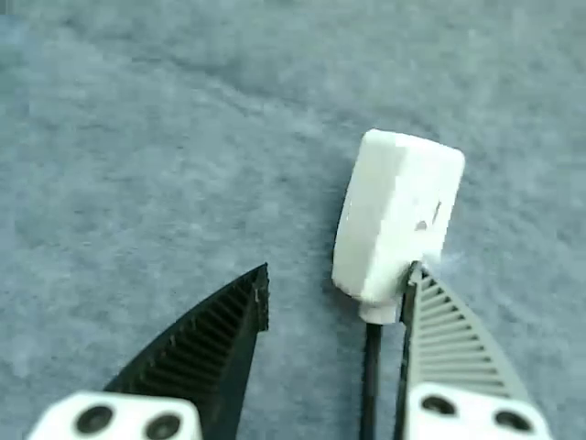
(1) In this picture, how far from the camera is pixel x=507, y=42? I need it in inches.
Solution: About 5.5 inches.
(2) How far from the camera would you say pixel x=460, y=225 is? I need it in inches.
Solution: About 5.6 inches.
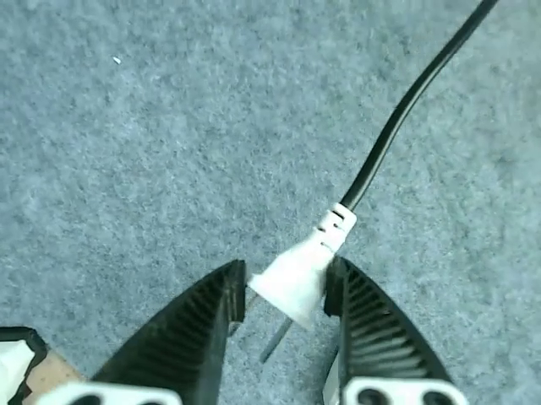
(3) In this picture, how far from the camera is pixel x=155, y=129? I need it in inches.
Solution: About 7.0 inches.
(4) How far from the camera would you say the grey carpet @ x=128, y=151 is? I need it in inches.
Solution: About 7.0 inches.
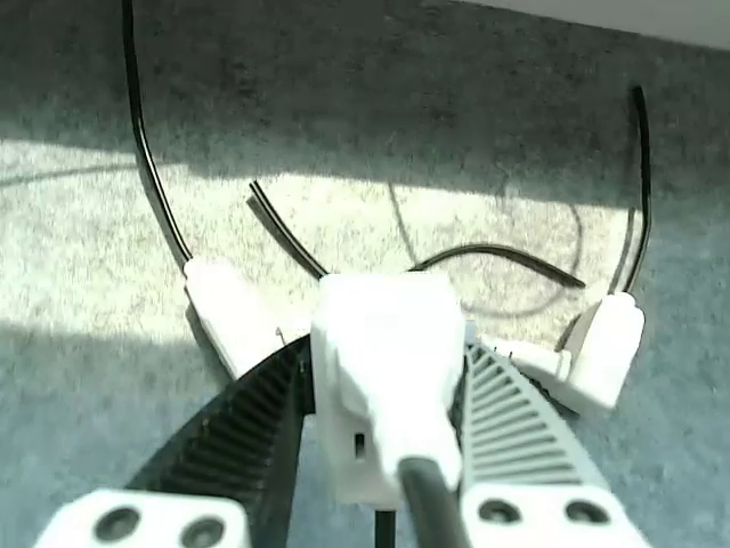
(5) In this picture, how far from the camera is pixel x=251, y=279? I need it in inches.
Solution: About 9.0 inches.
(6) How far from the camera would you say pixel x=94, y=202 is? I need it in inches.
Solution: About 8.8 inches.
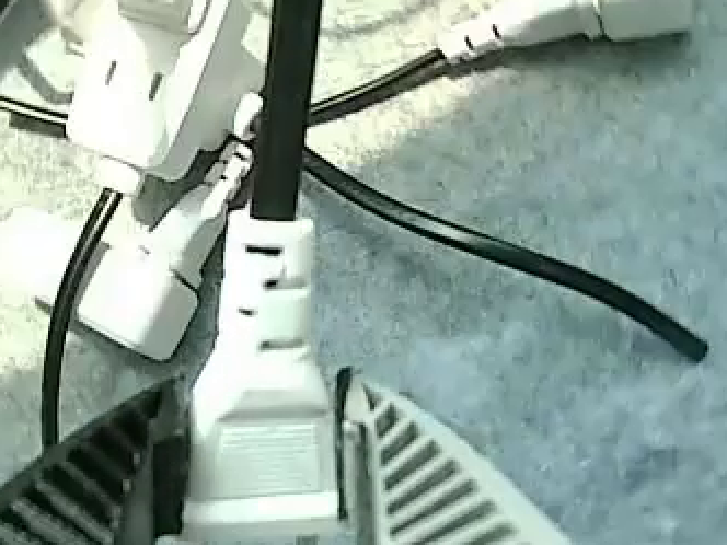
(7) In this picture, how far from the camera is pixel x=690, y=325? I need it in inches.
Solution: About 9.8 inches.
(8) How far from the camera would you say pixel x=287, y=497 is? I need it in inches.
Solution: About 4.8 inches.
